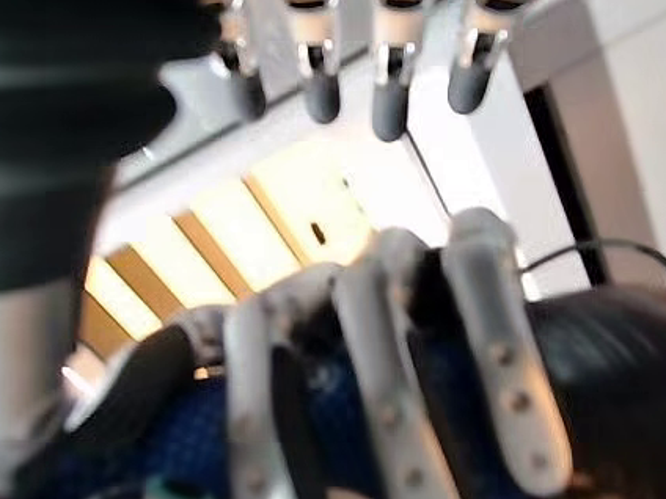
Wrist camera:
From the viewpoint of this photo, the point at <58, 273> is 7.1 centimeters away.
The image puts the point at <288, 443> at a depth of 8.2 centimeters.
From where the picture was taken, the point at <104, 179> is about 6.2 centimeters away.
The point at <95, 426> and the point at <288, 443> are 3.9 centimeters apart.
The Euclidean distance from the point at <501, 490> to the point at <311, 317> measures 4.5 centimeters.
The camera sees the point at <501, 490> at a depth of 8.4 centimeters.
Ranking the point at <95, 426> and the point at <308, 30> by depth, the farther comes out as the point at <308, 30>.
